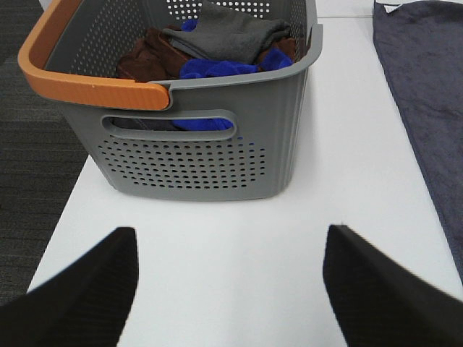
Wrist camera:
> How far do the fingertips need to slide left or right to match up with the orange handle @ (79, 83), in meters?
left by 0.114 meters
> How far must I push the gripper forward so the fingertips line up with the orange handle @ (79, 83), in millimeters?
181 millimeters
